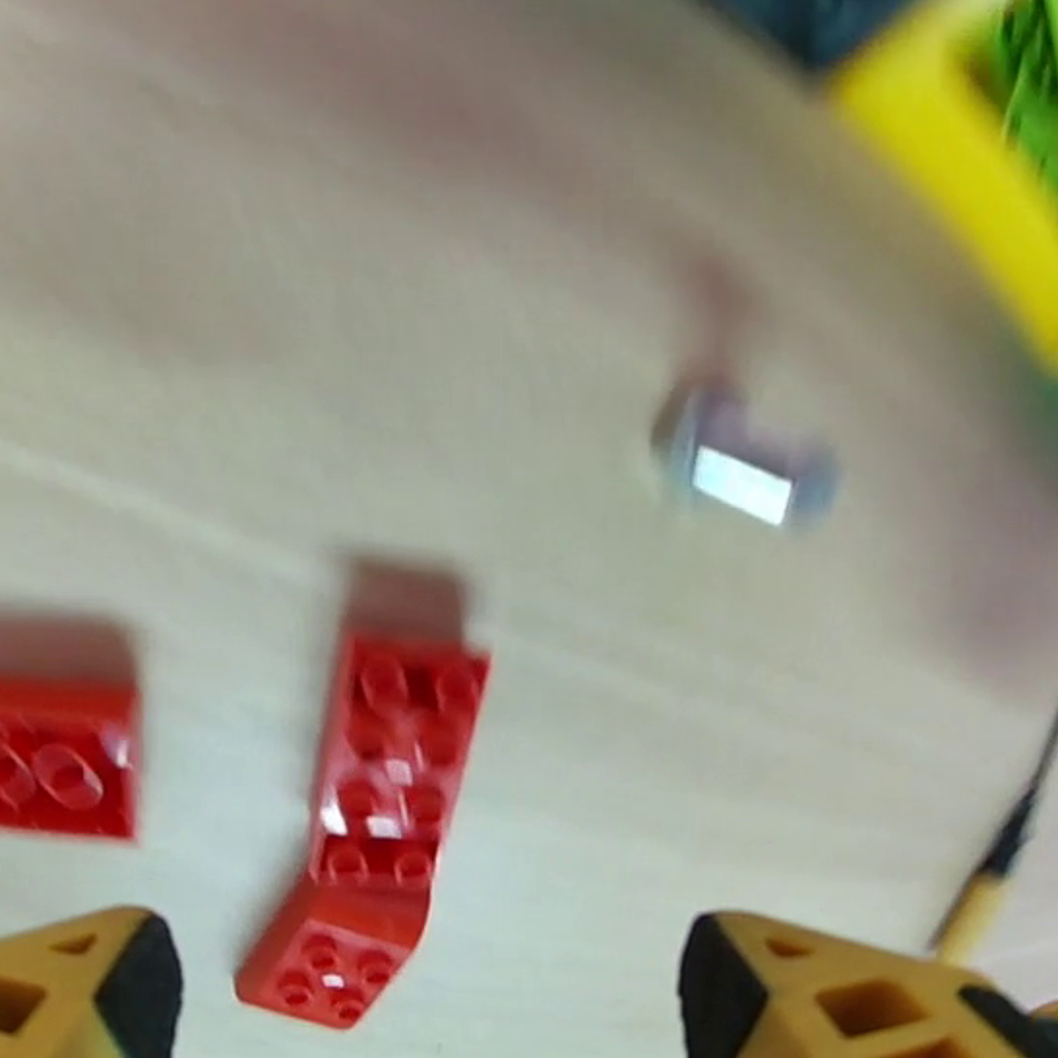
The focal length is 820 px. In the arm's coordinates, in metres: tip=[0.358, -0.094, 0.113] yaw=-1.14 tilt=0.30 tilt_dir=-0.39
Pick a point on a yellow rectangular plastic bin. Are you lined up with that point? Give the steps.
Yellow rectangular plastic bin: at (981, 161)
Where the gripper would land: (340, 674)
Error right in the image ~ 0.149 m
Error up in the image ~ 0.125 m
Image right, in the arm's axes = (cos(yaw), sin(yaw)) = (cos(-1.14), sin(-1.14)) = (0.418, -0.909)
Image up, in the arm's axes = (-sin(yaw), cos(yaw)) = (0.909, 0.418)
Move = error right * image right + error up * image up = 0.149 * (0.418, -0.909) + 0.125 * (0.909, 0.418) = (0.176, -0.083) m
Target = tip + move = (0.358, -0.094) + (0.176, -0.083) = (0.534, -0.177) m
Length of the move = sqrt(0.176**2 + (-0.083)**2) = 0.195 m
Lined up (within 0.02 m)? 0.195 >= 0.02, so no
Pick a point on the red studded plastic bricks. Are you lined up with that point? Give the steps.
Red studded plastic bricks: at (394, 766)
Where the gripper would land: (340, 674)
Error right in the image ~ 0.011 m
Error up in the image ~ -0.023 m
Image right, in the arm's axes = (cos(yaw), sin(yaw)) = (cos(-1.14), sin(-1.14)) = (0.418, -0.909)
Image up, in the arm's axes = (-sin(yaw), cos(yaw)) = (0.909, 0.418)
Move = error right * image right + error up * image up = 0.011 * (0.418, -0.909) + (-0.023) * (0.909, 0.418) = (-0.016, -0.020) m
Target = tip + move = (0.358, -0.094) + (-0.016, -0.020) = (0.342, -0.114) m
Length of the move = sqrt((-0.016)**2 + (-0.020)**2) = 0.026 m
Lined up (within 0.02 m)? 0.026 >= 0.02, so no
